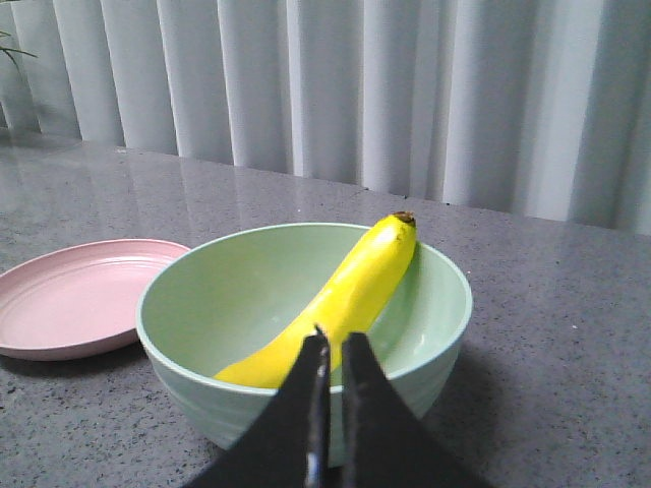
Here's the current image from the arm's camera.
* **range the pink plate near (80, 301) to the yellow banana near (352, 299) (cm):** 28.6
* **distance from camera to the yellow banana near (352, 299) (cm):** 32.2
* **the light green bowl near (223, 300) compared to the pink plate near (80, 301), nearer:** light green bowl
